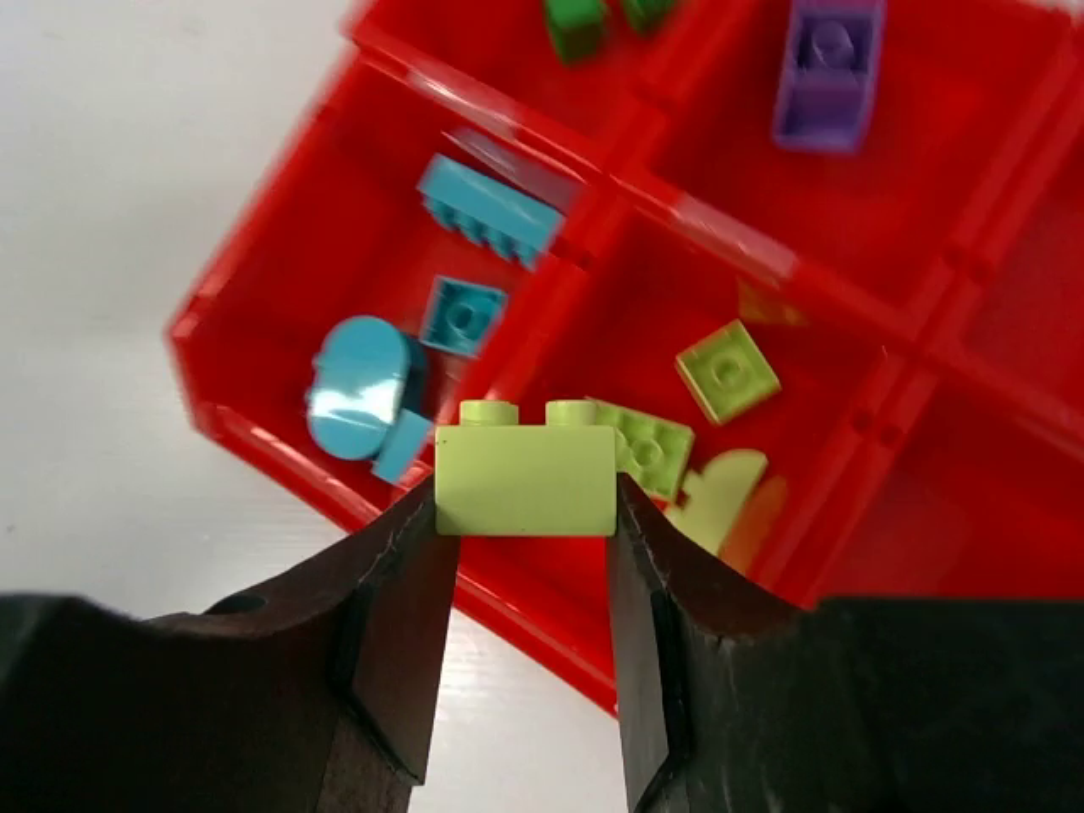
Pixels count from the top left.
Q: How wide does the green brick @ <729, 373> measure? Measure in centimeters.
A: 3.3 cm
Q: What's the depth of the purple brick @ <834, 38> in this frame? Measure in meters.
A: 0.244 m
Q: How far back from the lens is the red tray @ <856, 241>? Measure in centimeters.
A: 29.9 cm
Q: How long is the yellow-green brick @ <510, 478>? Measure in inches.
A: 1.2 in
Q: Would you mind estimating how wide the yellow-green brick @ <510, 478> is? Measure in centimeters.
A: 1.9 cm
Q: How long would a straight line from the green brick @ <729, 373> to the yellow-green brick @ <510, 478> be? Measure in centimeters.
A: 18.9 cm
